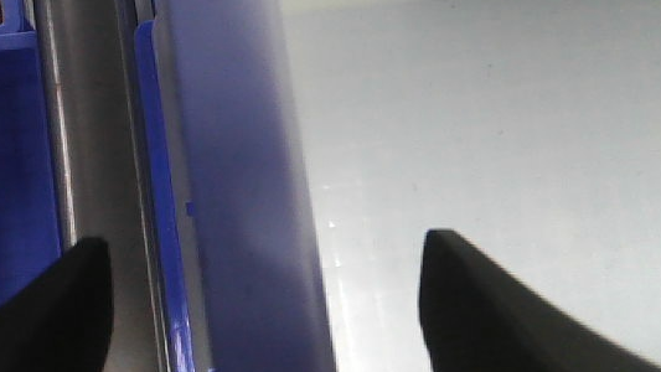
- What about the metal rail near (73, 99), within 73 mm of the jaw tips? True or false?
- False.
